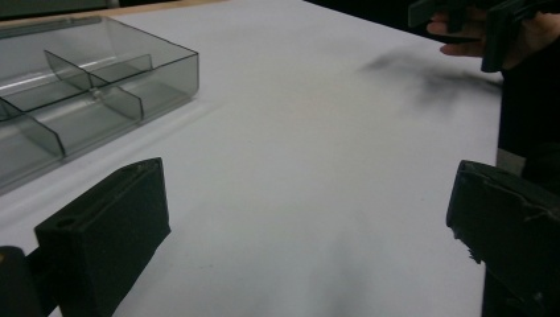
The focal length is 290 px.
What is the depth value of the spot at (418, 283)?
161 mm

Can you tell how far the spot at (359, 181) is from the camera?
218 mm

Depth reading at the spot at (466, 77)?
420 mm

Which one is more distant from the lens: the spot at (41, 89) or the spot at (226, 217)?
the spot at (41, 89)

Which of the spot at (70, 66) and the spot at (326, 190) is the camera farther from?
the spot at (70, 66)

